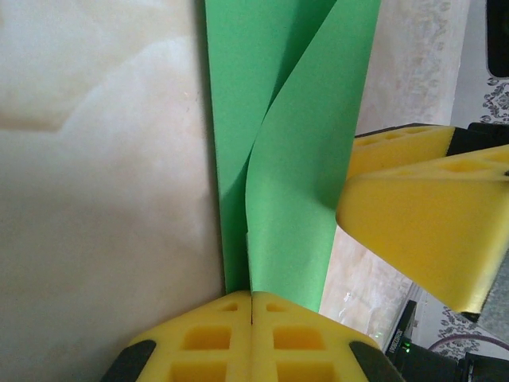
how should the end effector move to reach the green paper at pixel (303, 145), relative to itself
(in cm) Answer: 1.5 cm to the right, 4.4 cm up, 2.1 cm forward
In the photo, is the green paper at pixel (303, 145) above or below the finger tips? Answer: above
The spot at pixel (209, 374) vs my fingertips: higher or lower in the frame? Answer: lower
